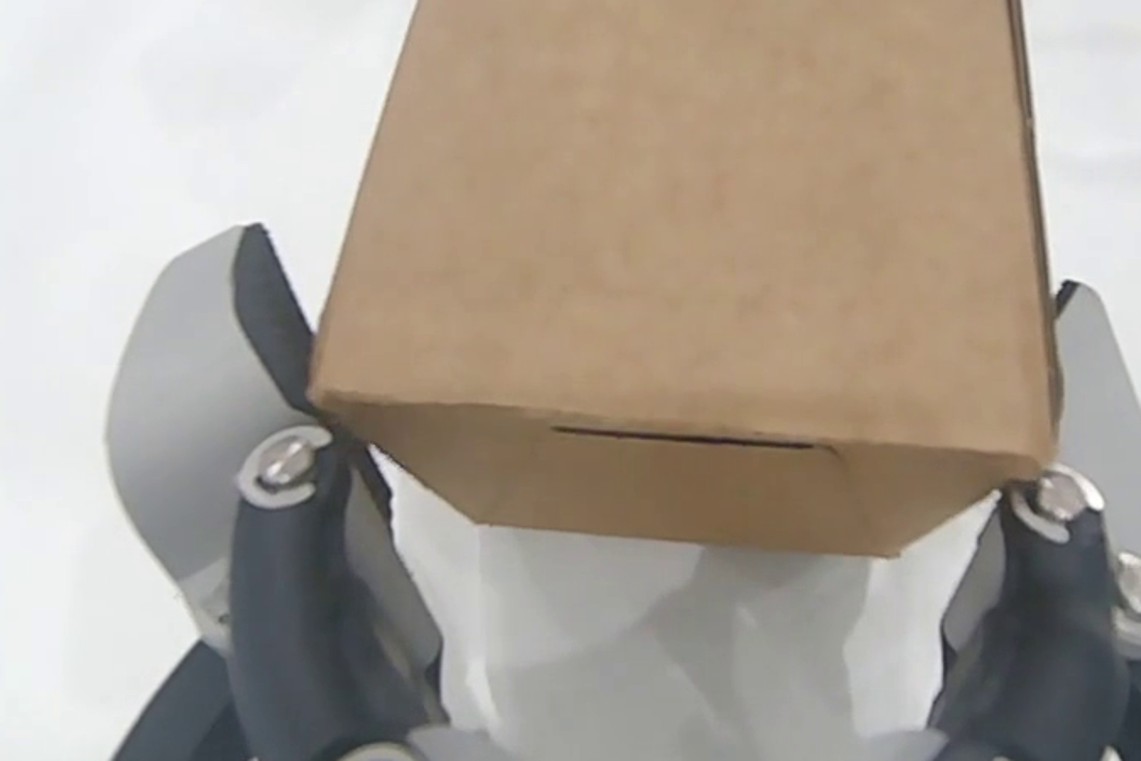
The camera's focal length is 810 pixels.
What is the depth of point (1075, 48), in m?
0.21
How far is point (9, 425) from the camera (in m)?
0.17
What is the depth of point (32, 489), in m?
0.16
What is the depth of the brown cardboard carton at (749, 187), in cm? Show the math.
Physical span ≈ 8.2 cm
Edges: (365, 172), (1037, 199)
Apparent span = √((1037 - 365)² + (199 - 172)²) = 673 px
Distance = focal length × physical span / apparent span = 810 × 8.2 / 673 = 9.9 cm
